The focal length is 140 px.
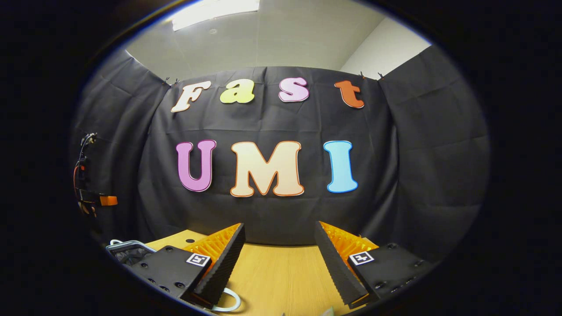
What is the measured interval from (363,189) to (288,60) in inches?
89.55

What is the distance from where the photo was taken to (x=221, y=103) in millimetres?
753

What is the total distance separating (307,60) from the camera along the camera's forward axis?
5.498 ft

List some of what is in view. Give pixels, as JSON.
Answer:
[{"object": "suitcase", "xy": [127, 250]}, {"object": "table", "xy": [281, 272]}]

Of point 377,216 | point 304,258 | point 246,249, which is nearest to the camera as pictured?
point 304,258

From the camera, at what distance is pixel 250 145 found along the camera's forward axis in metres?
0.70

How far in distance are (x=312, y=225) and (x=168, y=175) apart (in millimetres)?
886

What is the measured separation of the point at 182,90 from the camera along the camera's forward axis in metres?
0.78

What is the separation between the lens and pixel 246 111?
747 millimetres

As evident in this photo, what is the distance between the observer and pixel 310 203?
663 mm

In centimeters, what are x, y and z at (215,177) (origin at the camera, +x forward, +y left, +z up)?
(65.9, 33.4, -9.3)

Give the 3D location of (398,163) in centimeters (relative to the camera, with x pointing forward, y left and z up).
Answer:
(71.3, -79.2, -1.2)

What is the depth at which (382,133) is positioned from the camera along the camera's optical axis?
0.73 m

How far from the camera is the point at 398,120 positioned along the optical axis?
27.93 inches

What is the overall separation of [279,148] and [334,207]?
17.79 inches

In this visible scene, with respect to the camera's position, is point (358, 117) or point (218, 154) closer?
point (218, 154)

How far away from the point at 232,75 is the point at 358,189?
1199 mm

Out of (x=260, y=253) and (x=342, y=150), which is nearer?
(x=260, y=253)
